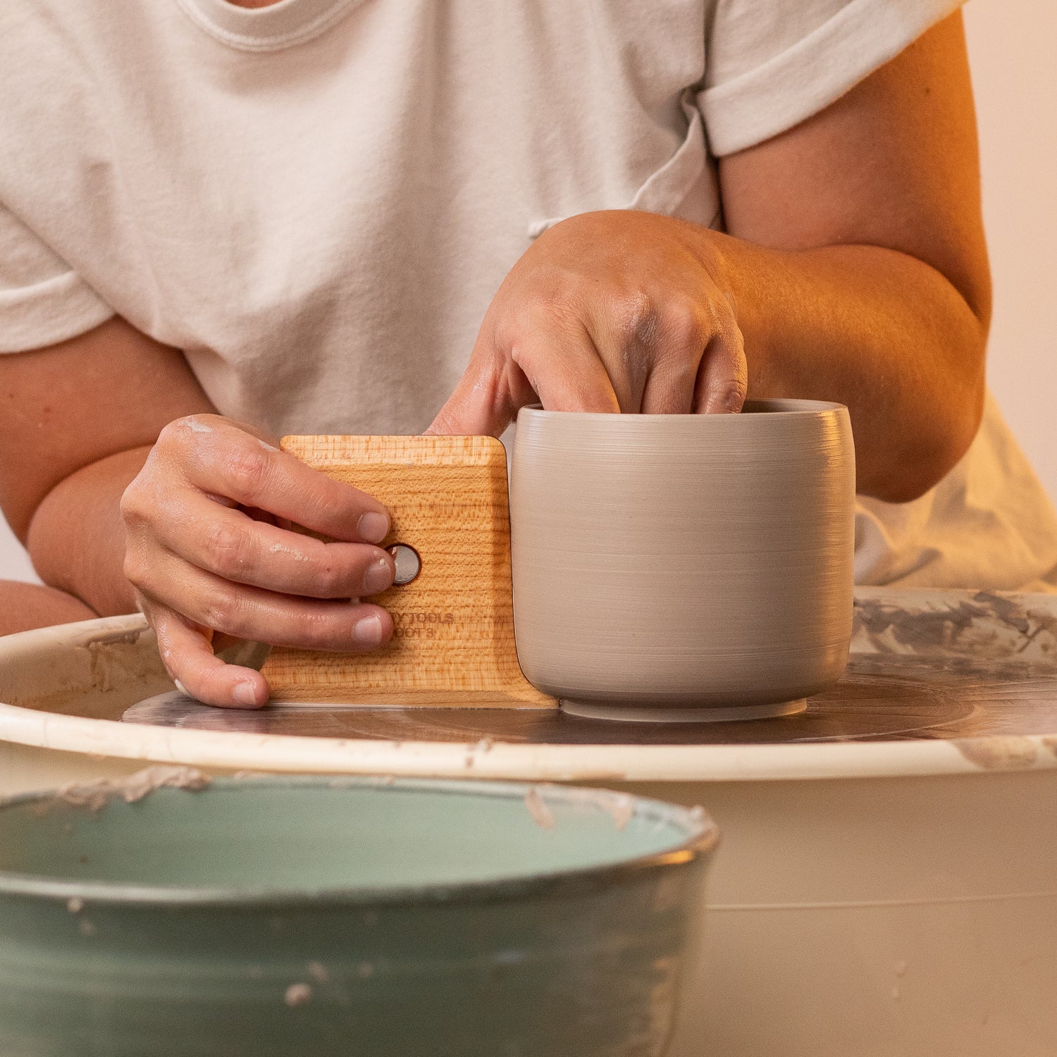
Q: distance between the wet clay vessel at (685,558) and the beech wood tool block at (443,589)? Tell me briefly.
It's about 10.4cm.
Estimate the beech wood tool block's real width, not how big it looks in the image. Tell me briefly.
It measures about 8.7cm.
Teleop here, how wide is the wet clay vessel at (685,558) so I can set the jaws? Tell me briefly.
Close to 10.0cm.
